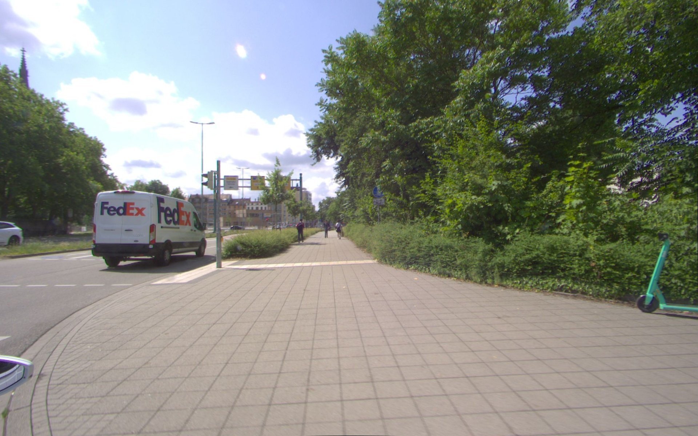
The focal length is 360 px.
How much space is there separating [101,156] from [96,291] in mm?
62909

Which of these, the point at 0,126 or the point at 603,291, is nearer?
the point at 603,291

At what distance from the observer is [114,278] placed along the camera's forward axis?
32.7ft

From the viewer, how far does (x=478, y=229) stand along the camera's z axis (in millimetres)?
9425

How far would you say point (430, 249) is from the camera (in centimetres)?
912

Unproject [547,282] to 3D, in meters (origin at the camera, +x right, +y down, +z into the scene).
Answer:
(3.80, 1.07, 6.84)

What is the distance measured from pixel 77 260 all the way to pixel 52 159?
3241cm

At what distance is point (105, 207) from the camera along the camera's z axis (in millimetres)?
11525

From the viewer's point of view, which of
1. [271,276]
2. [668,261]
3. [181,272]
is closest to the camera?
[668,261]

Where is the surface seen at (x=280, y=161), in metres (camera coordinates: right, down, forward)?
(-4.85, -4.25, 25.03)

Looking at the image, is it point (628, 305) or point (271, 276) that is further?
point (271, 276)

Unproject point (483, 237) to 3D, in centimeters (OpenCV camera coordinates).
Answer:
(338, 32, 897)

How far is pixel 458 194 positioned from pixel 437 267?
2037 millimetres

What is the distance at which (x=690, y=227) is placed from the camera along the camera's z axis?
5822 mm

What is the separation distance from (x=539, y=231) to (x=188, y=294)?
24.8ft

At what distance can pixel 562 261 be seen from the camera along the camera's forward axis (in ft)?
22.4

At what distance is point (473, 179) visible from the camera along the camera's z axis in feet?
27.3

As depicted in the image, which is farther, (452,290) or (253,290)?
(253,290)

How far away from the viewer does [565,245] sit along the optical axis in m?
6.85

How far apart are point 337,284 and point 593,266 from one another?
4.95 m

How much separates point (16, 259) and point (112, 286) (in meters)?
9.23

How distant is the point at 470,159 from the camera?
36.2 ft

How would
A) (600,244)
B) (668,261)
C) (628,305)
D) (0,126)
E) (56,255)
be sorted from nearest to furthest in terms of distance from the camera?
1. (668,261)
2. (628,305)
3. (600,244)
4. (56,255)
5. (0,126)
